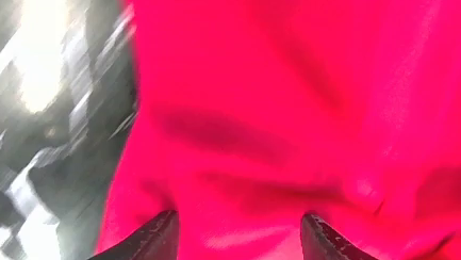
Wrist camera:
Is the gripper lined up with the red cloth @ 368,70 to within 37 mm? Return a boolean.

False

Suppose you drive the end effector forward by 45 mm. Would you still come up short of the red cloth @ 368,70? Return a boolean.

False

